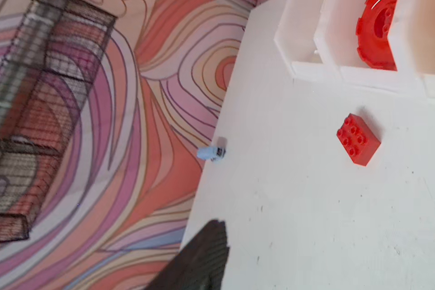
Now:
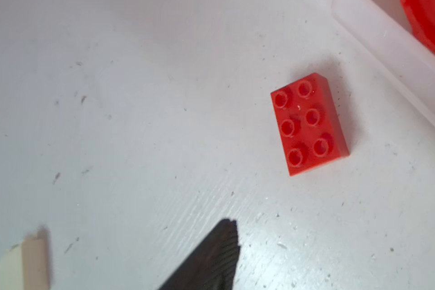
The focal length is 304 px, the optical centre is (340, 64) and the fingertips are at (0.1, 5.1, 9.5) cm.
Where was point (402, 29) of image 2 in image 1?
[362, 68]
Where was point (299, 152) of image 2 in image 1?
[352, 147]
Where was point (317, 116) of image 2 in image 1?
[355, 128]
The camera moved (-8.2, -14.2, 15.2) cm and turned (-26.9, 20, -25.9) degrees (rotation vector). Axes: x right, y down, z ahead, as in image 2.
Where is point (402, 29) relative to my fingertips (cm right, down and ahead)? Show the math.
Same point in image 1: (362, 68)
Lens distortion: small
With the camera's turn undone = (362, 68) rotated by (26.9, -20, 25.9) degrees = (283, -99)
Parallax in y = -99 - 29 = -128 px
Pixels from centre = -99 - 64 = -163 px
Depth = (focal length × move down - pixels from centre × move ahead) / parallax = (304 × (-14.2) - (-163) × 15.2) / (-128) = (-4316.8 - (-2477.6)) / (-128) = -1839.2 / (-128) = 14.4 cm
Right of the camera ≈ 2.9 cm
Down from the camera ≈ -1.5 cm
Offset = (right, down, depth) - fingertips = (2.9, -1.5, 14.4) - (0.1, 5.1, 9.5) = (2.8, -6.6, 4.9) cm
Would closing now pinch that exact spot? no
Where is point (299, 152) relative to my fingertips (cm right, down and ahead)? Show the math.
Same point in image 1: (352, 147)
Lens distortion: small
With the camera's turn undone = (352, 147) rotated by (26.9, -20, 25.9) degrees = (238, -23)
Parallax in y = -23 - 152 = -175 px
Pixels from centre = -23 - 64 = -87 px
Depth = (focal length × move down - pixels from centre × move ahead) / parallax = (304 × (-14.2) - (-87) × 15.2) / (-175) = (-4316.8 - (-1322.4)) / (-175) = -2994.4 / (-175) = 17.1 cm
Right of the camera ≈ -2.3 cm
Down from the camera ≈ 4.6 cm
Offset = (right, down, depth) - fingertips = (-2.3, 4.6, 17.1) - (0.1, 5.1, 9.5) = (-2.4, -0.5, 7.6) cm
Would closing now pinch that exact spot? no
